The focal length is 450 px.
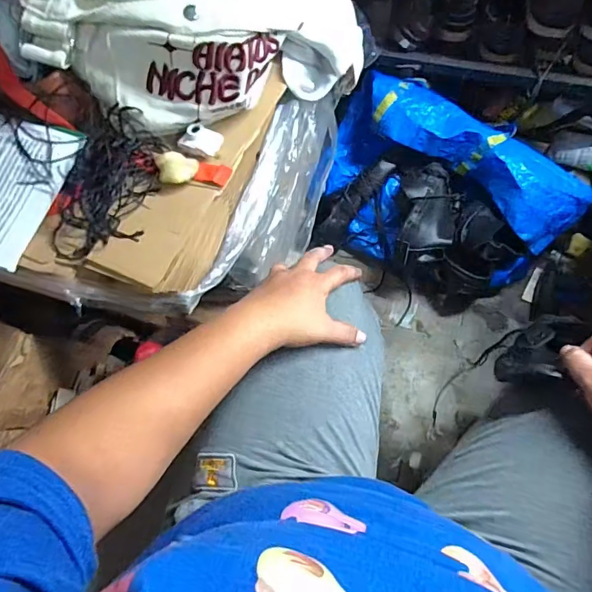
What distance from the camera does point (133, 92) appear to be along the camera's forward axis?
1.500 feet

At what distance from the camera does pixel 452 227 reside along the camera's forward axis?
0.785m

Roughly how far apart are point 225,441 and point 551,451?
0.291 m

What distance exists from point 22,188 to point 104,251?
115 millimetres

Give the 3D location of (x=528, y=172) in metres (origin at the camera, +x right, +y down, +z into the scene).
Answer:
(0.396, -0.211, 0.739)

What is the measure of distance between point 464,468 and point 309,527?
0.853 ft

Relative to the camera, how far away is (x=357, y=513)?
307 millimetres

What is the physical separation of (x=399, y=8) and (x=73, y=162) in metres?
0.613

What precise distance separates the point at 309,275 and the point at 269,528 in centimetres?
25.7

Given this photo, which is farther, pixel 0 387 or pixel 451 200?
pixel 451 200

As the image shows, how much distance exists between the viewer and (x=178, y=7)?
400 millimetres

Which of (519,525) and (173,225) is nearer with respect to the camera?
(519,525)

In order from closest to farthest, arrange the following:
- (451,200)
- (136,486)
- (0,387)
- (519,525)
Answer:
(136,486) < (519,525) < (0,387) < (451,200)

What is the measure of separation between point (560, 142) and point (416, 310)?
45.8cm

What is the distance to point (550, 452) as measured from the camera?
40.7 centimetres

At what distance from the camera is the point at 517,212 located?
0.760 metres

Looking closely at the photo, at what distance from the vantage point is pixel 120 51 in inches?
16.79

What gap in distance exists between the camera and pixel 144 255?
1.513 ft

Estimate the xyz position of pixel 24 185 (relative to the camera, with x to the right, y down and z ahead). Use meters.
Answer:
(-0.284, -0.117, 0.475)

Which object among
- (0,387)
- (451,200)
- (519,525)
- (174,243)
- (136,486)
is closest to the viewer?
(136,486)

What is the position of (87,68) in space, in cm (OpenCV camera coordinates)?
(-21.2, -23.2, 44.6)

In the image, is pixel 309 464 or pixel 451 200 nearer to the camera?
pixel 309 464

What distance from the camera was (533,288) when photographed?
34.80 inches
